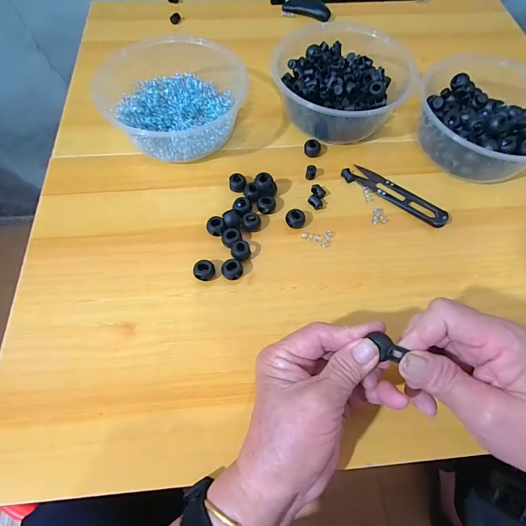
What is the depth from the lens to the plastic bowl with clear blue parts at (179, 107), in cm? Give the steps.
Edges: (91, 93), (247, 93)
Actual span parallel to the image plane ≈ 15.7 cm
Span in pixels = 247 - 91 = 156 px
Focal length ≈ 340 px
Depth = focal length × actual span / span in pixels = 340 × 15.7 / 156 = 34.2 cm
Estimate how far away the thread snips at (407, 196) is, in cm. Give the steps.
Edges: (354, 165), (449, 221)
Actual span parallel to the image plane ≈ 10.5 cm
Span in pixels = √((449 - 354)² + (221 - 165)²) = 110 px
Depth = focal length × actual span / span in pixels = 340 × 10.5 / 110 = 32.5 cm
